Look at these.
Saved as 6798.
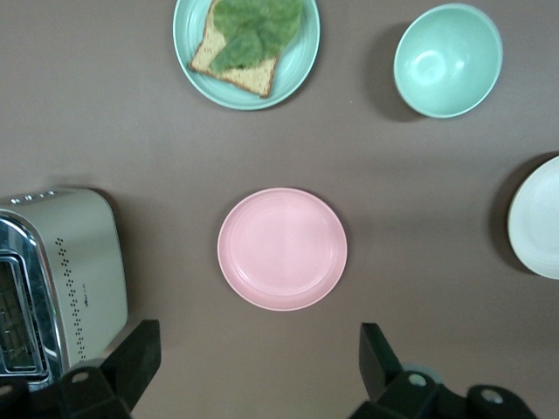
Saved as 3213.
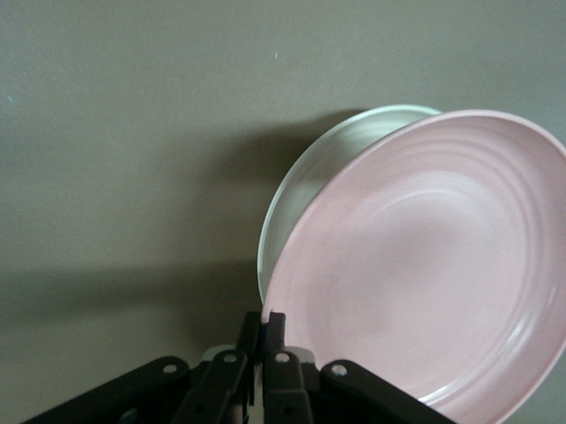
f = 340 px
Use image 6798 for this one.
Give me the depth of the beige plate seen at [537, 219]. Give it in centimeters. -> About 49.8 centimeters.
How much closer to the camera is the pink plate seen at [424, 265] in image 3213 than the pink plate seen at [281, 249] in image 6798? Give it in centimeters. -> 36.6 centimeters.
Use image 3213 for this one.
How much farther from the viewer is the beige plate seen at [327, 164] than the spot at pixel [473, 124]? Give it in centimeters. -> About 7.3 centimeters.
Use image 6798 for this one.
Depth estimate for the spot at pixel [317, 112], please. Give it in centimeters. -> About 49.5 centimeters.
